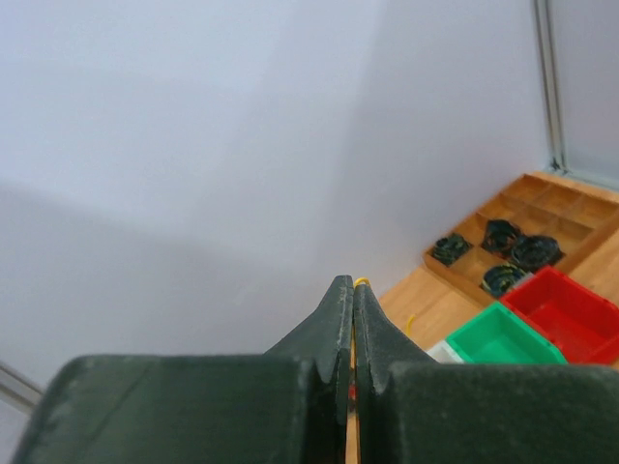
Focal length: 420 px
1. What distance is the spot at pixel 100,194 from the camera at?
64.2 cm.
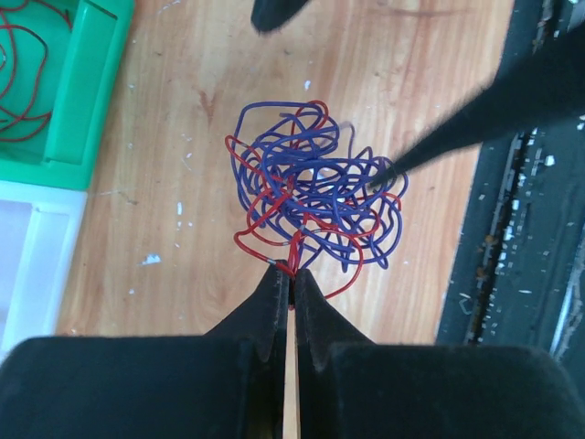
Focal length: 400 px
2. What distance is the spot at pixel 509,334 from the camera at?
31.9 cm.
